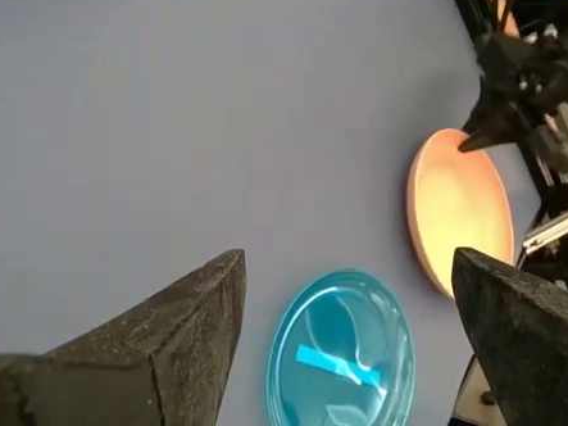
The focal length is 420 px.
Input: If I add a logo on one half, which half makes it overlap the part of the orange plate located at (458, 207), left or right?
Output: Right.
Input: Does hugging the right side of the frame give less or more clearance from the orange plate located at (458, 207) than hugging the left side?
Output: Less.
